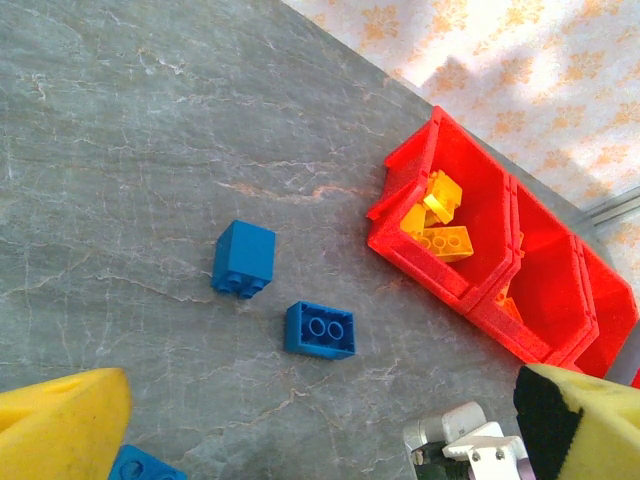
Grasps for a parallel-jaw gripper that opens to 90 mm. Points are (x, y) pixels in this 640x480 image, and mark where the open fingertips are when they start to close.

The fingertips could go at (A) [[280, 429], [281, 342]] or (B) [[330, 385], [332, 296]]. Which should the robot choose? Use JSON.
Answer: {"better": "B", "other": "finger_hits_object"}

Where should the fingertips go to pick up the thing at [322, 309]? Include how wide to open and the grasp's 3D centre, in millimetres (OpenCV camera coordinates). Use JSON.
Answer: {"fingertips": [[313, 300], [314, 372]], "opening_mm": 55, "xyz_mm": [-1, 70, 292]}

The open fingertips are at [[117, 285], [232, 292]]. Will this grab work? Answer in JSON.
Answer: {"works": false, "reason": "finger_hits_object"}

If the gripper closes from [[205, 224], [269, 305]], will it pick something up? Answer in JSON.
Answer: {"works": true}

